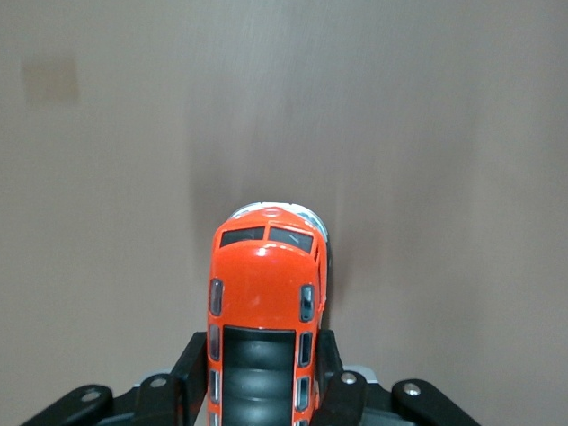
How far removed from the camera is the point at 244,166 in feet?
0.561

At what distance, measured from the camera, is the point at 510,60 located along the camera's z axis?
0.156 m

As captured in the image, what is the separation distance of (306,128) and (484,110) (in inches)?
3.24

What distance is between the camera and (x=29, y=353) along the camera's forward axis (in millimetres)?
190

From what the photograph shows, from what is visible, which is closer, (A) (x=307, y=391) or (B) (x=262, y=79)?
(A) (x=307, y=391)

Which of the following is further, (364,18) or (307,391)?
(364,18)

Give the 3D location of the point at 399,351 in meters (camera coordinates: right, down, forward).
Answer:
(0.058, 0.070, 0.172)

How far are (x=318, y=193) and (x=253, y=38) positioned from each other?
0.080 m

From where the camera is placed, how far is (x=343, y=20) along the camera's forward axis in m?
0.160

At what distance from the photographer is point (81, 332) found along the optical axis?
0.613ft

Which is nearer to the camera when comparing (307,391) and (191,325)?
(307,391)

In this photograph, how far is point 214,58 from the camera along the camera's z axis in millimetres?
167

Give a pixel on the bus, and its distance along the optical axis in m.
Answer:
(263, 286), 0.123 m

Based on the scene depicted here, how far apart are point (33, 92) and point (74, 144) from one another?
0.033 meters

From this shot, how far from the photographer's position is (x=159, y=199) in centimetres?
17.6

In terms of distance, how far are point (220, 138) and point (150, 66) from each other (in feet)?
0.163

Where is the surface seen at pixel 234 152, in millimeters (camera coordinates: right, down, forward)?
(-24, -30, 171)

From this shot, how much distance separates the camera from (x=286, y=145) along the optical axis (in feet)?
0.551
